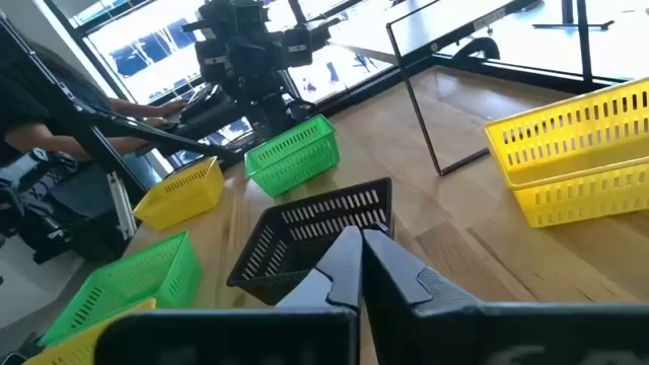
The green basket seen at (298, 153) vs. the yellow basket seen at (569, 147): which is closer to the gripper fingertips? yellow basket
If the gripper moves 40 cm straight forward, do its fingertips overshoot the position level with the black basket seen at (300, 226)? Yes or no? yes
is the black basket seen at (300, 226) sitting to the left of the fingers? Yes or no? yes
Using the green basket seen at (298, 153) as the anchor, which vertical direction in the image is the black basket seen at (300, 226)? Answer up or down. down
